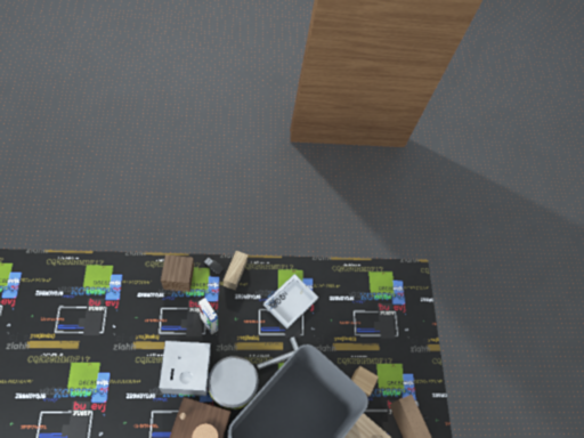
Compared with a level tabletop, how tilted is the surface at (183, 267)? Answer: Roughly 0°.
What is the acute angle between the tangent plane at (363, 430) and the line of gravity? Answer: Roughly 90°.
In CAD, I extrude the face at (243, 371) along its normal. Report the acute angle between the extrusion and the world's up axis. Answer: Roughly 0°.
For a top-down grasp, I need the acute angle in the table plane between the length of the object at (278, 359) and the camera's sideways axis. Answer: Roughly 22°.
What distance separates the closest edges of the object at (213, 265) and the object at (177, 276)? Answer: Roughly 2.1 centimetres.
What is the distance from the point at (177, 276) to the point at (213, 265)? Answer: Roughly 8.5 centimetres.
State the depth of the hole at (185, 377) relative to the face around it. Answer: Roughly 0.6 centimetres.
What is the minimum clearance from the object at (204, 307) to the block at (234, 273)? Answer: Roughly 6.3 centimetres.
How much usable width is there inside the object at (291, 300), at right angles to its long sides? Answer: Roughly 5.4 centimetres.
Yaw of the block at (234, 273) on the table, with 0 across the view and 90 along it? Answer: Roughly 71°.
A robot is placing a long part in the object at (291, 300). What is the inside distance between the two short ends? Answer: Roughly 7.3 centimetres.
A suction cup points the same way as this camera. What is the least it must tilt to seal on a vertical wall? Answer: Roughly 63°.
